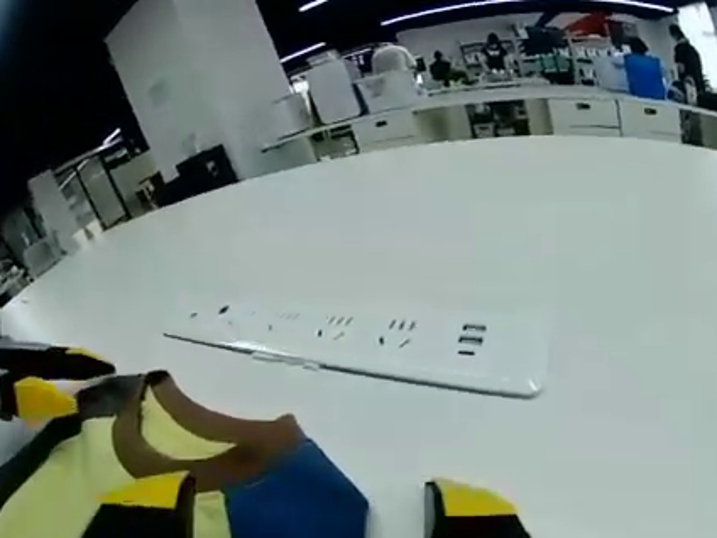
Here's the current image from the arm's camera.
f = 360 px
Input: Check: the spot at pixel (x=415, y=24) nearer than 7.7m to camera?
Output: yep
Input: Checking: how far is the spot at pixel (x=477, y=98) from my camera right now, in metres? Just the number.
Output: 1.900
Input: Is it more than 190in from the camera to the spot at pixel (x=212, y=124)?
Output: nope
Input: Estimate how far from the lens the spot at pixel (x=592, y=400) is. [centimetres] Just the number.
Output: 13.2
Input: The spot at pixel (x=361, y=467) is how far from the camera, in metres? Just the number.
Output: 0.136
